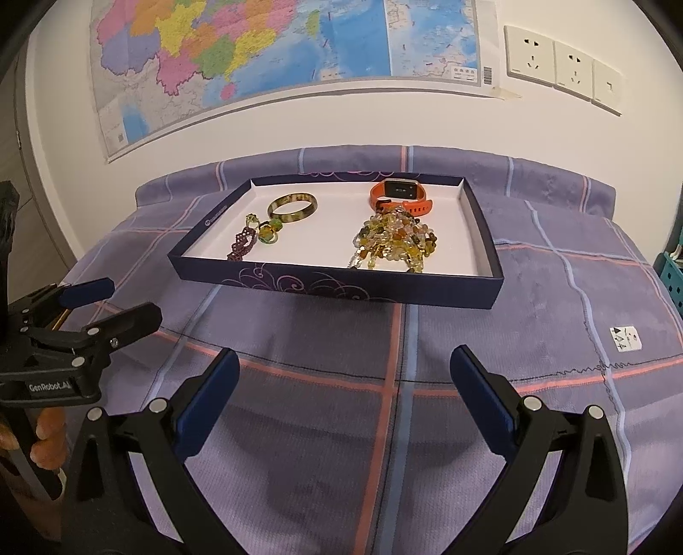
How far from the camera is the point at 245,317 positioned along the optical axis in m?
0.195

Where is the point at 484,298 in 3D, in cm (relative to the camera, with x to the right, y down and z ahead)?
(10.0, 1.6, 16.7)

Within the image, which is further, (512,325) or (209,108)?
(209,108)

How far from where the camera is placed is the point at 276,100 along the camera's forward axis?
0.351 metres

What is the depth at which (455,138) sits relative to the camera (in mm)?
338

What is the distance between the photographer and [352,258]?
232 mm

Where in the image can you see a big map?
[273, 47]

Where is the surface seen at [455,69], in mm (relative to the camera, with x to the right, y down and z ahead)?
(161, -297, 265)

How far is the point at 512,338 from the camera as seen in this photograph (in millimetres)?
152

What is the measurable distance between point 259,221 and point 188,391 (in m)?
0.261

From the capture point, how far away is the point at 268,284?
0.688 ft

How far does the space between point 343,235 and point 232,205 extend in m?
0.169

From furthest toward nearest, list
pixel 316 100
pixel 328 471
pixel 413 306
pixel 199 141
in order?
1. pixel 199 141
2. pixel 316 100
3. pixel 413 306
4. pixel 328 471

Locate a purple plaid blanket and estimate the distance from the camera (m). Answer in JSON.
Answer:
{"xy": [534, 308], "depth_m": 0.166}

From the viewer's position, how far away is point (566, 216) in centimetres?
25.7

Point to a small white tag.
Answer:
(626,338)

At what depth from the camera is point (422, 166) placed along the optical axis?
1.175 feet

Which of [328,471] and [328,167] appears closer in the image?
[328,471]

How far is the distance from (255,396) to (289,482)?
59 mm

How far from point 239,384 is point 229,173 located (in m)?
0.408
